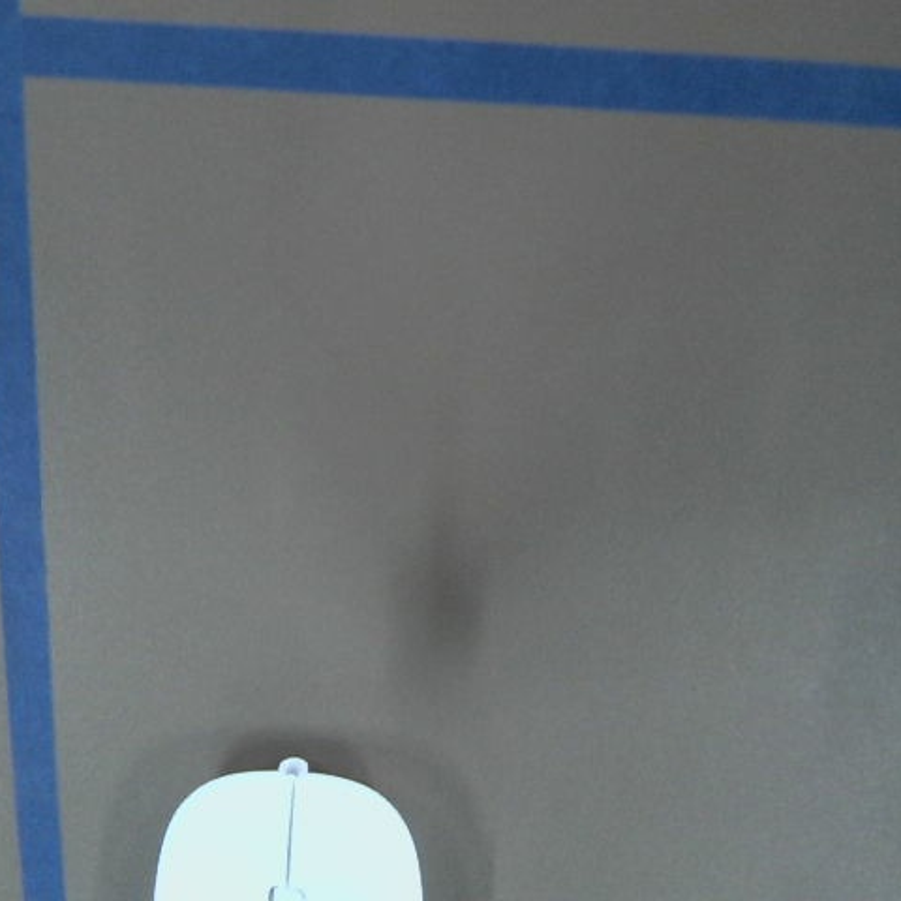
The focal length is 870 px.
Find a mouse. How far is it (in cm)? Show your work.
Pixel: (286, 834)
Opposite edges: (167, 828), (408, 828)
Apparent size = 408 - 167 = 241 px
Real size: about 5.1 cm
Depth = focal length * real size / apparent size = 870 * 5.1 / 241 = 18.4 cm
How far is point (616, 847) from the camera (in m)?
0.198
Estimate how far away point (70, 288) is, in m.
0.168
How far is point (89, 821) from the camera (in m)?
0.202
